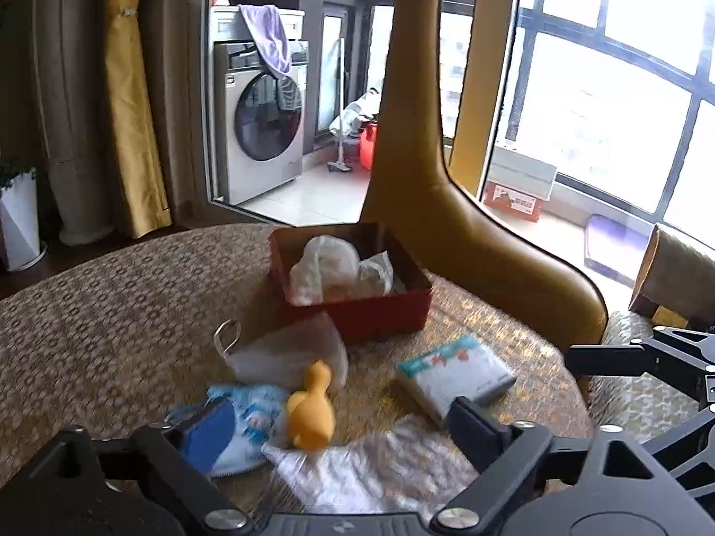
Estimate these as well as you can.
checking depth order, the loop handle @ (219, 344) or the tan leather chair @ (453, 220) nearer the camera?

loop handle

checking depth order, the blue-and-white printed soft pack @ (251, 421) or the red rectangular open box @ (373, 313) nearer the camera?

blue-and-white printed soft pack

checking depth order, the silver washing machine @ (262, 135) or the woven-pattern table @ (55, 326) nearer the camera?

woven-pattern table

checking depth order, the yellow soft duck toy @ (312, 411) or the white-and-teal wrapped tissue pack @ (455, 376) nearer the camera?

yellow soft duck toy

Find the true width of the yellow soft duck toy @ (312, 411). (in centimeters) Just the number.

4.4

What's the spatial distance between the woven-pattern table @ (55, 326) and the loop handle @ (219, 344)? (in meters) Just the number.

0.257

